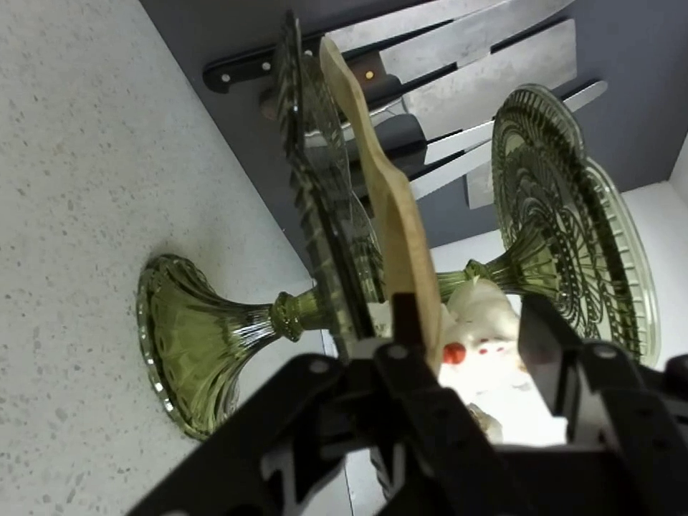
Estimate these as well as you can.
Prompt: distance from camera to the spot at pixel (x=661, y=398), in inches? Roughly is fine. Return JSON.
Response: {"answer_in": 4}

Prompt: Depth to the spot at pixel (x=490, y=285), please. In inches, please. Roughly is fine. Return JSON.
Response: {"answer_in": 9}

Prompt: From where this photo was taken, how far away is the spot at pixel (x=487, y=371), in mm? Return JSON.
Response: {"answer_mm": 206}

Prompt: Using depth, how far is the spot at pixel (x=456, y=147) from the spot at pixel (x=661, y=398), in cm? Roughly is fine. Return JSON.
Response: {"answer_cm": 52}

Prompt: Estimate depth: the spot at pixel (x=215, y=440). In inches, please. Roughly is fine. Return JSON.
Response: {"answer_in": 4}

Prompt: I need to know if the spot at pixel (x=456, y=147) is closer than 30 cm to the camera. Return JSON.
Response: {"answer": false}

